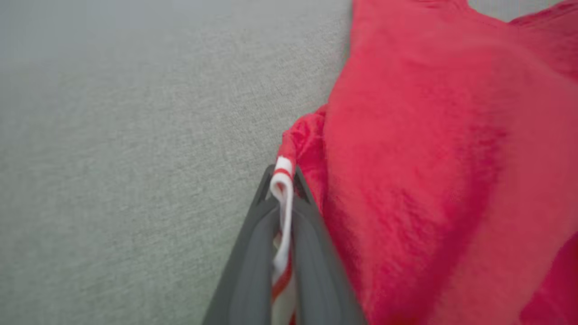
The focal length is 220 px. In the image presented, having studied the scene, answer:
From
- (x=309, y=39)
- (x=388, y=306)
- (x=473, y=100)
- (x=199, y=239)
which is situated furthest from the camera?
(x=309, y=39)

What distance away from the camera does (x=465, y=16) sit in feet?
0.610

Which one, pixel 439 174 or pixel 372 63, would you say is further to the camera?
pixel 372 63

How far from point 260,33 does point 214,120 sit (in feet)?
0.351

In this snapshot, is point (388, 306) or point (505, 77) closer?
point (388, 306)

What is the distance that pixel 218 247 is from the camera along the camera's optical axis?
99 mm

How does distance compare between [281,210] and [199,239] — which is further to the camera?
[199,239]

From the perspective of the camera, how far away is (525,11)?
199 mm

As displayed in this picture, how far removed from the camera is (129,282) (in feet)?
0.306

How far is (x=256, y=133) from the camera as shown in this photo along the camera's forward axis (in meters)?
0.131

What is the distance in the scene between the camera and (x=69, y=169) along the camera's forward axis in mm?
125

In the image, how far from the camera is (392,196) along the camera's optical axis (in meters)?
0.099

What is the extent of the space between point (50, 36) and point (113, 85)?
165mm

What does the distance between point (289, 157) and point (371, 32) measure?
5.33 inches

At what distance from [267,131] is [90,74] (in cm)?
17.4

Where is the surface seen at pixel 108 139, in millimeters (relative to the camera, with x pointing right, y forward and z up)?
(-114, 136, 11)

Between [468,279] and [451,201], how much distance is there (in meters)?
0.032

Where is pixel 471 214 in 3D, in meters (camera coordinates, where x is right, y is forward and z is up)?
(0.079, 0.093, -0.025)

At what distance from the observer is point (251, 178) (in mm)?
116

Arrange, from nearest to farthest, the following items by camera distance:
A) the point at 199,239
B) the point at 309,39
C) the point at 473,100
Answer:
the point at 199,239 < the point at 473,100 < the point at 309,39

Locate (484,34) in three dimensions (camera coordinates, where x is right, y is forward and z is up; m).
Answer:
(0.150, 0.160, 0.094)

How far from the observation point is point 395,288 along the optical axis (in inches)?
3.28

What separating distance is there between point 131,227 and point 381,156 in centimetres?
12.8
